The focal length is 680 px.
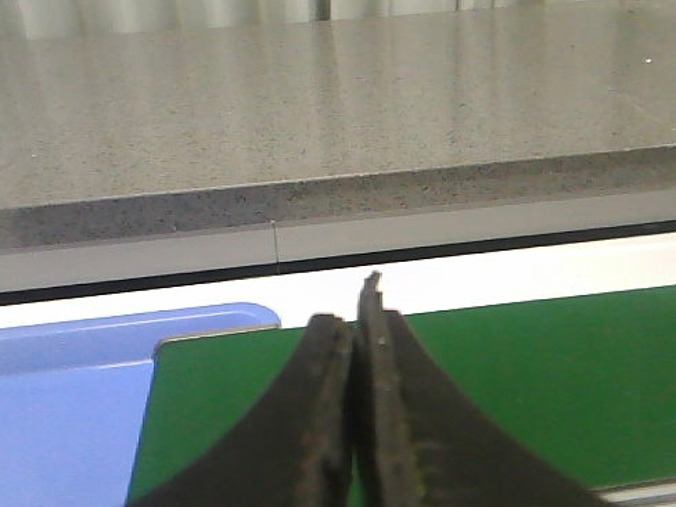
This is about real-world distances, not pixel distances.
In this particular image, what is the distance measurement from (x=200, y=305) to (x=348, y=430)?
0.504m

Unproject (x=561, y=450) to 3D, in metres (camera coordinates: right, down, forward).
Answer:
(0.112, 0.098, 0.349)

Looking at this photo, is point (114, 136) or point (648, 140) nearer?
point (648, 140)

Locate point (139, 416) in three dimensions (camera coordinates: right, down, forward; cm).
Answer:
(-13.6, 11.1, 48.2)

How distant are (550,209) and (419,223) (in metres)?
0.125

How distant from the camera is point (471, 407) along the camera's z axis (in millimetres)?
83

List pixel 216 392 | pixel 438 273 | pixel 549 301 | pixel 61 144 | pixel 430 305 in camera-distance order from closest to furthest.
pixel 216 392 < pixel 549 301 < pixel 430 305 < pixel 438 273 < pixel 61 144

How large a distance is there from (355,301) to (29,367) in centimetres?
25.5

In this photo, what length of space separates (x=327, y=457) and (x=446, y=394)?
0.059 ft

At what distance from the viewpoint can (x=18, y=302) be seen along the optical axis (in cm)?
62.0

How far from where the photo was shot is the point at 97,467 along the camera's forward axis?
44.6cm

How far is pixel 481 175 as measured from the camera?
1.946 feet

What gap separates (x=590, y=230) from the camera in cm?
64.6

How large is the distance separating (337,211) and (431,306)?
0.117 meters

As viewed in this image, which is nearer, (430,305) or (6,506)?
(6,506)

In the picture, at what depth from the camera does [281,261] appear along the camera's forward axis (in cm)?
62.8

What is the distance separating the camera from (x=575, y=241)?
0.647m

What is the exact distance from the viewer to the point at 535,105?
707 mm

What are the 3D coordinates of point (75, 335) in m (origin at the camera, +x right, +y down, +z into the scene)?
(-0.195, 0.061, 0.521)

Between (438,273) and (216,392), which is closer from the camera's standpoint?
(216,392)

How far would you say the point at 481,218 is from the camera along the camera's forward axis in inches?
24.59

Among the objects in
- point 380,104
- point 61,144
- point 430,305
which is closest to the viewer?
point 430,305

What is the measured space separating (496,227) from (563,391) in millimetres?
270
